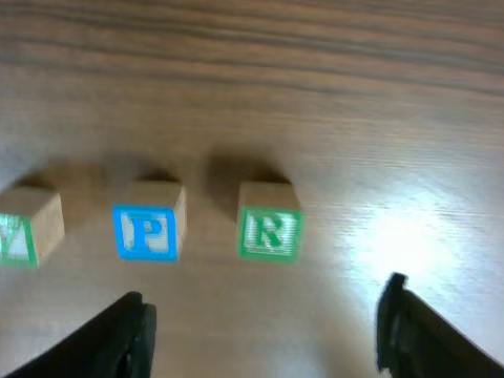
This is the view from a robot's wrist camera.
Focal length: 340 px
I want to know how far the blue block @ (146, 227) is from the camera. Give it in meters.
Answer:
Around 0.167 meters.
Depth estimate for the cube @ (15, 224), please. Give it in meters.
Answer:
Around 0.167 meters.
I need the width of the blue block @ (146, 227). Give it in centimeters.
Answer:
Around 3.0 centimeters.
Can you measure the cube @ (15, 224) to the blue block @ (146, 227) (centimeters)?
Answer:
Around 6.5 centimeters.
